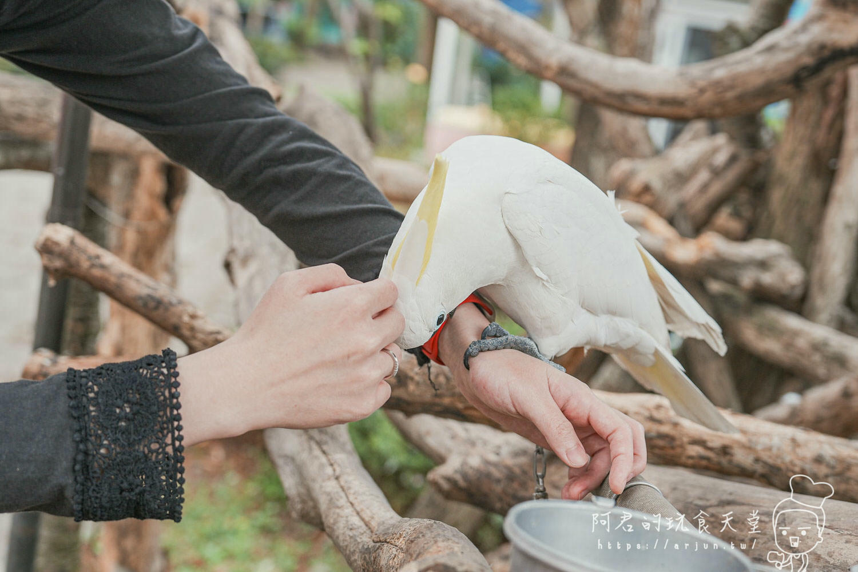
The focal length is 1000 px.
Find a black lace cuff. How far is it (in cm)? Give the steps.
Pixel: (128, 440)
Edge pixels: (128, 362), (128, 517)
Size in pixels = 517 - 362 = 155 px
Actual size ≈ 7.8 cm
Depth = focal length * actual size / size in pixels = 1000 * 7.8 / 155 = 50.3 cm
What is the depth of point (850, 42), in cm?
87.9
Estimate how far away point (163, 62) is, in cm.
66.9
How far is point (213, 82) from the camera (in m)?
0.689
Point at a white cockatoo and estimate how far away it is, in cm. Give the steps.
Pixel: (543, 264)
Edge pixels: (420, 195), (734, 429)
Size in pixels = sqrt((734 - 420)^2 + (429 - 195)^2) = 392 px
Actual size ≈ 25.3 cm
Depth = focal length * actual size / size in pixels = 1000 * 25.3 / 392 = 64.5 cm
